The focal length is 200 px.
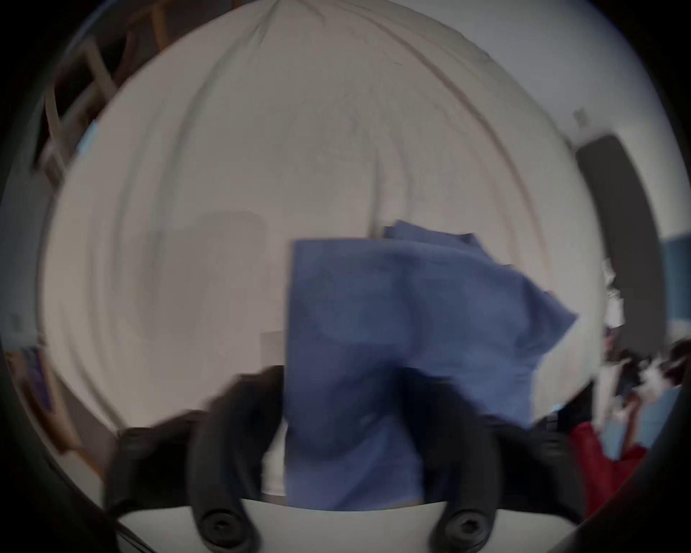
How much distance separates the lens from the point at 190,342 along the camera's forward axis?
119 millimetres

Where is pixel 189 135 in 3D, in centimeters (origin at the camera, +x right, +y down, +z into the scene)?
(-15.7, -14.3, 13.3)

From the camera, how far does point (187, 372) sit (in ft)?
0.378

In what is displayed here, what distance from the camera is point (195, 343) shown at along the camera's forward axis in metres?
0.121

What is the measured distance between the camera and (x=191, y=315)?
4.82 inches

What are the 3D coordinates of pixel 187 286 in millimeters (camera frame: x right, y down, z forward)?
(-119, 6, 124)

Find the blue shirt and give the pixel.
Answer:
(393, 317)

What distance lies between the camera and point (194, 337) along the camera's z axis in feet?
0.396

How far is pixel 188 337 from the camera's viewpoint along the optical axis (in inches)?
4.71

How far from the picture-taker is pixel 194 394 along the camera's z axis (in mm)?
114

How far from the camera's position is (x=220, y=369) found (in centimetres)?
12.3
